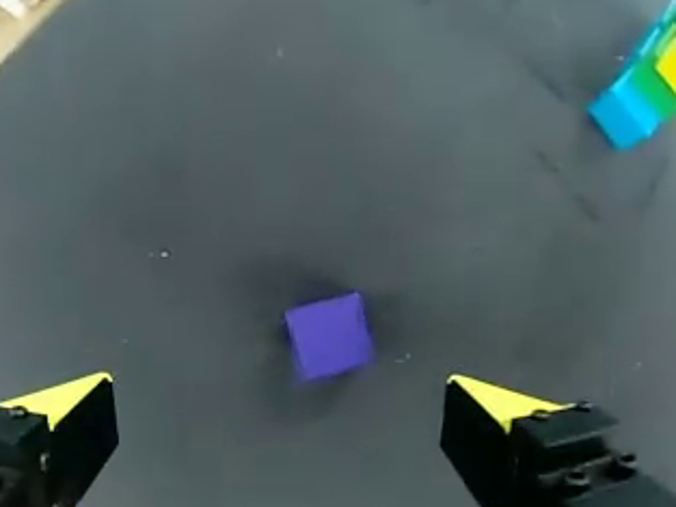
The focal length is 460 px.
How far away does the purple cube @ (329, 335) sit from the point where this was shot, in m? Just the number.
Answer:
0.182
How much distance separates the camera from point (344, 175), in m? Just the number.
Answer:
0.219
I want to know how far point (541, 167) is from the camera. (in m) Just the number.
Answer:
0.215
